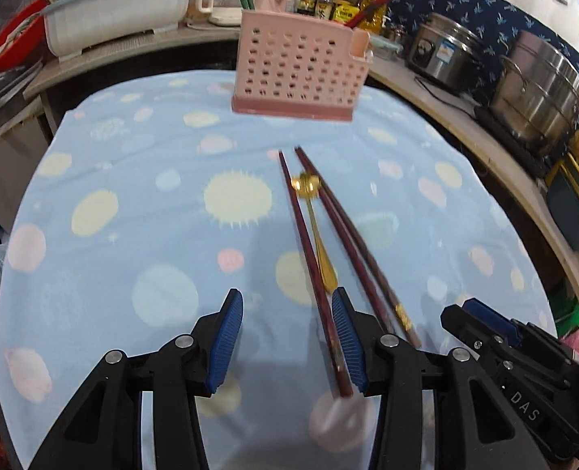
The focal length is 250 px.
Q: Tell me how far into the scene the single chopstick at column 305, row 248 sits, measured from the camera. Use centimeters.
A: 19.5 cm
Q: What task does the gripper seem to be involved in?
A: Picking up or sorting utensils
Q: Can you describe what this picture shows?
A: A black gripper reaches over a light blue spotted table holding a gold spoon and dark red chopsticks, with a pink perforated basket at the far end and metal pots to the right.
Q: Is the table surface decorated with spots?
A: Yes, the light blue surface is covered in pale spots.
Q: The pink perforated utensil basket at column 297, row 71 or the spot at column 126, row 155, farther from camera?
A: the pink perforated utensil basket at column 297, row 71
